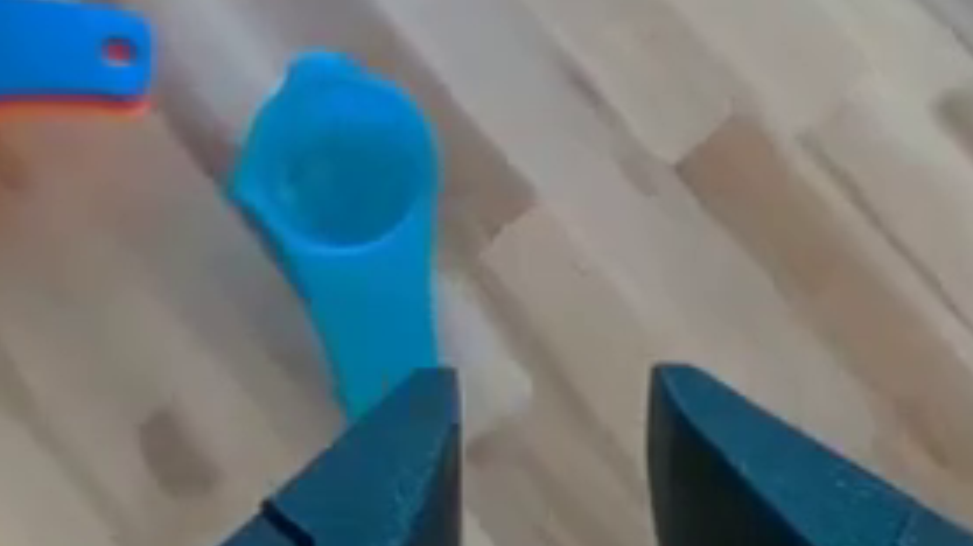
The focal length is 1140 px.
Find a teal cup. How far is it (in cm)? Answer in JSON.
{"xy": [337, 183], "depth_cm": 39.2}
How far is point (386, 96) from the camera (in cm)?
37.7
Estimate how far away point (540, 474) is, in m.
0.38
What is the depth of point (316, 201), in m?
0.39
